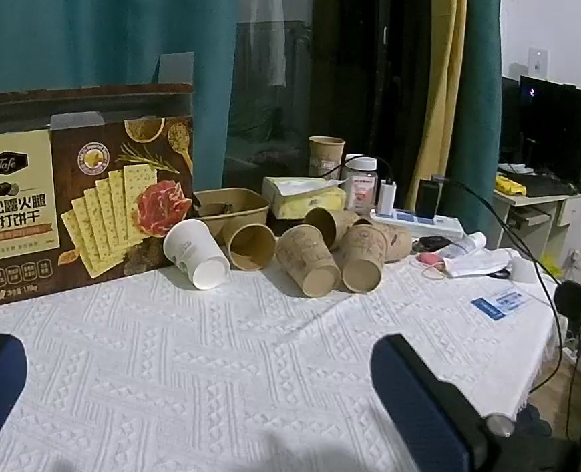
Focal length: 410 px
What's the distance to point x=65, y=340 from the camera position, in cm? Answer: That's 39.5 cm.
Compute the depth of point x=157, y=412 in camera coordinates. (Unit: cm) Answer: About 33.3 cm.
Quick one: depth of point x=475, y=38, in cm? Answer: It's roughly 106.0 cm from the lens.
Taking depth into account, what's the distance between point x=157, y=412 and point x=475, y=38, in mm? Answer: About 1257 mm.
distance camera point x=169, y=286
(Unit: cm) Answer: The camera is 53.6 cm from point x=169, y=286.
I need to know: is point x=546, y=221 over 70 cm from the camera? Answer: yes
